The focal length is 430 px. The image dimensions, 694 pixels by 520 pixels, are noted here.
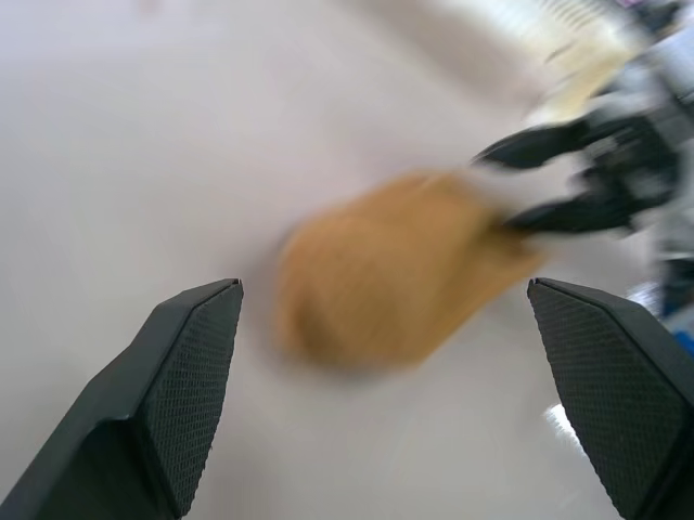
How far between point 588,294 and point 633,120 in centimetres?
19.1

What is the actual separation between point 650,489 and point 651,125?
21.5cm

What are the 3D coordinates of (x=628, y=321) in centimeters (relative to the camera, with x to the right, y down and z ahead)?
(4.8, 1.0, 7.1)

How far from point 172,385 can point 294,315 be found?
83 mm

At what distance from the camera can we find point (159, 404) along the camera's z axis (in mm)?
61

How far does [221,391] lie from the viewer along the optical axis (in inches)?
3.42

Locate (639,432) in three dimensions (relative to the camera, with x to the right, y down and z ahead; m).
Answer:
(0.045, 0.026, 0.064)

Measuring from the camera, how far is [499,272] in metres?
0.21

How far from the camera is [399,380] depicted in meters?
0.17

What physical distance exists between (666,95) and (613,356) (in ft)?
0.72

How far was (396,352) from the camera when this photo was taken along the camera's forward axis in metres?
0.15

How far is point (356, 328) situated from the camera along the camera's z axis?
0.14 metres

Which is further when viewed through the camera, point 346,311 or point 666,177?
point 666,177

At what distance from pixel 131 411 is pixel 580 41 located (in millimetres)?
459

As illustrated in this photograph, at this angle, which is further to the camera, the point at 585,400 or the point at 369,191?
the point at 369,191

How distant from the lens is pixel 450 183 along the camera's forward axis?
0.811 feet

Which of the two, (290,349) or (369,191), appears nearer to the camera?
(290,349)

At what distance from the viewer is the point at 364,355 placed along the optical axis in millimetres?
147

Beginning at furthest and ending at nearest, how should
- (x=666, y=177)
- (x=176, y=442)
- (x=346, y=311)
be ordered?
(x=666, y=177) > (x=346, y=311) > (x=176, y=442)

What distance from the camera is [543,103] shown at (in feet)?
1.42

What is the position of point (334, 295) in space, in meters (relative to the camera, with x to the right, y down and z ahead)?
(-0.004, 0.011, 0.145)

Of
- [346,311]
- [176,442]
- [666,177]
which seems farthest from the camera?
[666,177]

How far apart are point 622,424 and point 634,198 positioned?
0.20 metres
